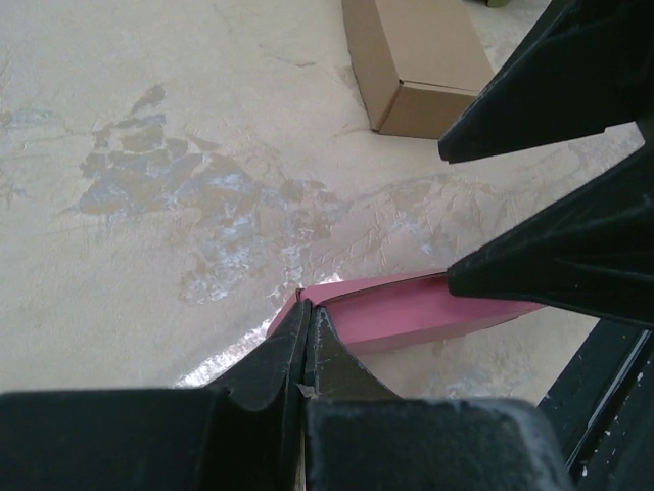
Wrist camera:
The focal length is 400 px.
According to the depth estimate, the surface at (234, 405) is 4.0 centimeters from the camera.
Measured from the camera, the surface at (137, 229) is 23.8 centimeters away.
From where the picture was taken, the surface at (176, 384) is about 20.6 centimeters away.
